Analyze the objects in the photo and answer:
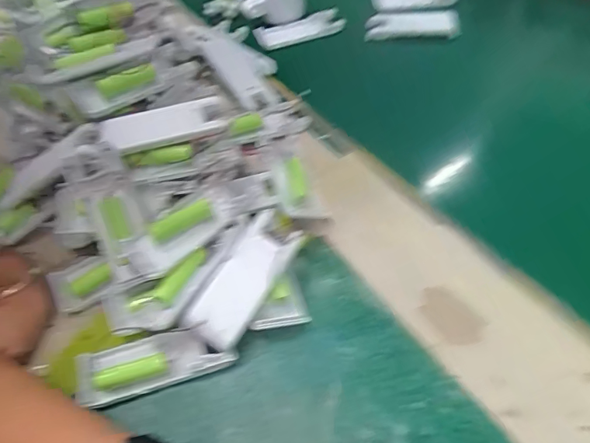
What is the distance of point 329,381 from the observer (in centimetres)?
31.3

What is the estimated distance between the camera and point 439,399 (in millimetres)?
299

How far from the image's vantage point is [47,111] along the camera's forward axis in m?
0.433

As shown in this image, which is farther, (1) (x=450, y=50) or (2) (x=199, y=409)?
(1) (x=450, y=50)

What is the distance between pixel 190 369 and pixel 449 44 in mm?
734

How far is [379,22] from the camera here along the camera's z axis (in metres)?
0.601

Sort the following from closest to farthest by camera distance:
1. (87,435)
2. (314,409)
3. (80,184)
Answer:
(87,435)
(314,409)
(80,184)

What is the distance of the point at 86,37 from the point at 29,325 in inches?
10.00

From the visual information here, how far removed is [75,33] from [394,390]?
40.4cm

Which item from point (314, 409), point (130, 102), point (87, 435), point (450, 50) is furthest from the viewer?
point (450, 50)

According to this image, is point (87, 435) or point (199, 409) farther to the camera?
point (199, 409)

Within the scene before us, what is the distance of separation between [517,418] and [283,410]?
0.482 feet

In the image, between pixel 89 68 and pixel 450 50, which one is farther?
pixel 450 50

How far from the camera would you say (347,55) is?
611mm

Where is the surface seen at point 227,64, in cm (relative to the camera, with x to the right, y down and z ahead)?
(-7.9, -18.5, 53.7)

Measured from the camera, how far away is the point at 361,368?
12.42 inches

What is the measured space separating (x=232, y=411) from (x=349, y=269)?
0.443 feet

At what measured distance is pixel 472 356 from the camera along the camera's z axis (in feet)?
1.025

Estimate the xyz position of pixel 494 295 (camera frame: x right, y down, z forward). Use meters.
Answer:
(0.145, 0.054, 0.337)

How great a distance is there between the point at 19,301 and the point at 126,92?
18.8 centimetres

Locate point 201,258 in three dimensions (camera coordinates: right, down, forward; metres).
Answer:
(-0.068, 0.027, 0.331)

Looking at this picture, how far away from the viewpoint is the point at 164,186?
1.177ft

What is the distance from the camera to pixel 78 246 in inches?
15.42
